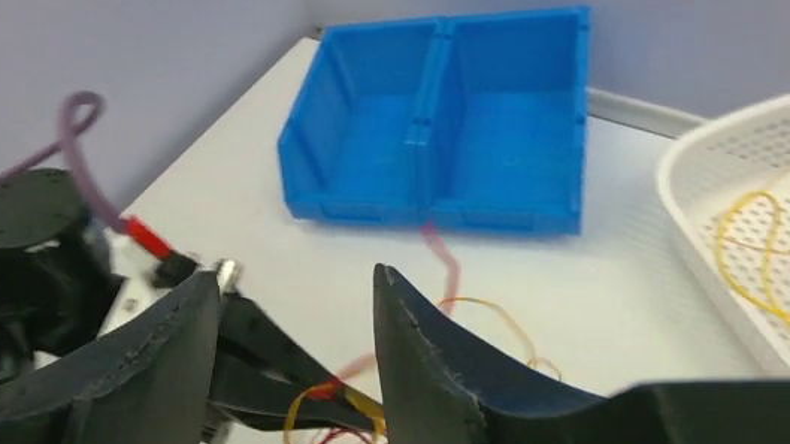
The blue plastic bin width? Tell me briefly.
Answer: Somewhere near 300 mm.
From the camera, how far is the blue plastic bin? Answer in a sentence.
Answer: Its depth is about 648 mm.
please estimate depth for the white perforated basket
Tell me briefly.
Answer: 531 mm from the camera.
